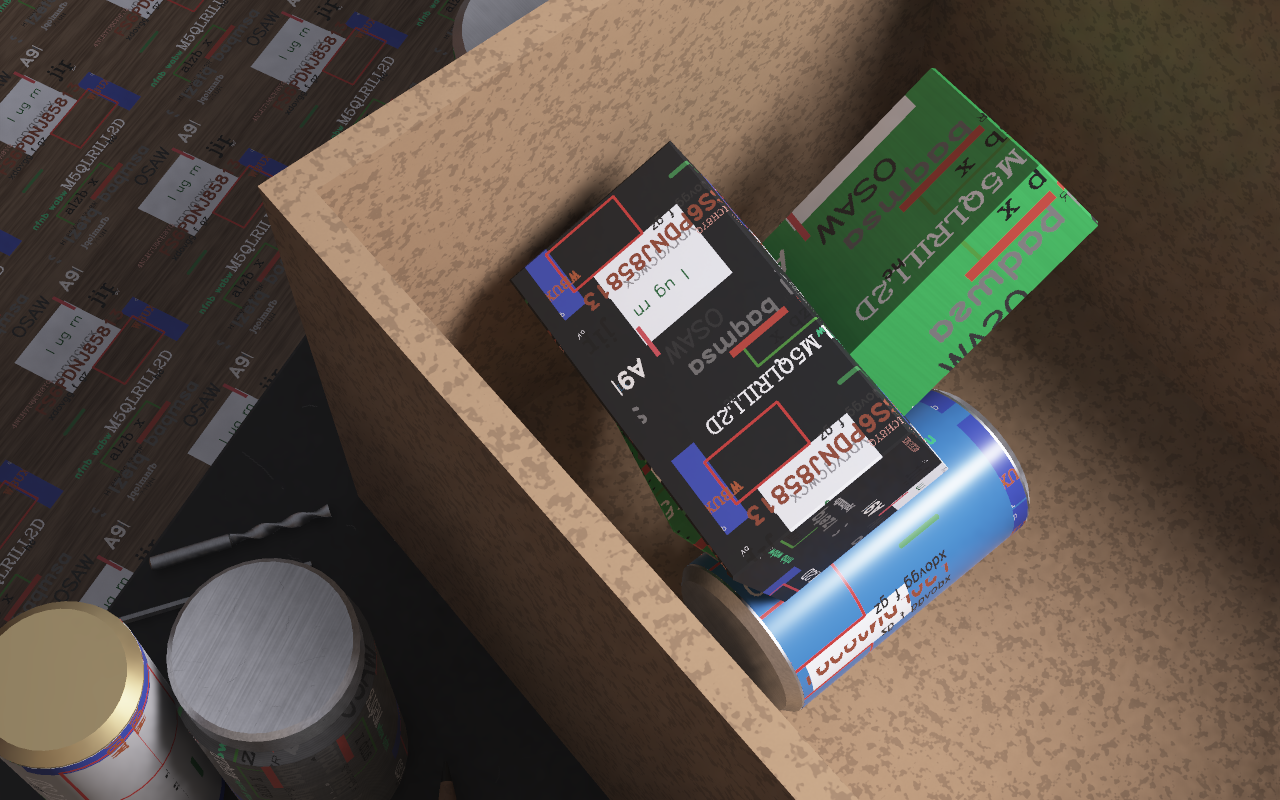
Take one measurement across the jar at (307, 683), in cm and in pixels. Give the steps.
True size ~ 6.4 cm
Endpoints: (187, 728), (380, 657)
Size in the image = sqrt((380 - 187)**2 + (728 - 657)**2) = 206 px
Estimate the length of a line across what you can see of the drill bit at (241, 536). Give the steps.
True size ~ 7.2 cm
Endpoints: (150, 564), (329, 510)
Size in the image = sqrt((329 - 150)**2 + (564 - 510)**2) = 187 px
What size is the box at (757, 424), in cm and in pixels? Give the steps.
True size ~ 14.5 cm
Endpoints: (584, 215), (856, 543)
Size in the image = sqrt((856 - 584)**2 + (543 - 215)**2) = 426 px
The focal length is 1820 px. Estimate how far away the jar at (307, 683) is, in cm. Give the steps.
Depth = focal length * true size / size in the image = 1820 * 6.4 / 206 = 56.5 cm
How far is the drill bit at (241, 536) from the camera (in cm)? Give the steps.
Depth = focal length * true size / size in the image = 1820 * 7.2 / 187 = 70.1 cm
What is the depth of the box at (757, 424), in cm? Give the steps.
Depth = focal length * true size / size in the image = 1820 * 14.5 / 426 = 61.9 cm
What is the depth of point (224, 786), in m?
0.666
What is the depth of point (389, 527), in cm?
70.9
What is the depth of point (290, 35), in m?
1.886
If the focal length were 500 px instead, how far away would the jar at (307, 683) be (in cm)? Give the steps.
Depth = focal length * true size / size in the image = 500 * 6.4 / 206 = 15.5 cm
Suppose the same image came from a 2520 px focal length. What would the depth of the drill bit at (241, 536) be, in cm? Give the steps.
Depth = focal length * true size / size in the image = 2520 * 7.2 / 187 = 97.0 cm
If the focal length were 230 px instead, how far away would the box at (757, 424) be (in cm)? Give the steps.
Depth = focal length * true size / size in the image = 230 * 14.5 / 426 = 7.8 cm
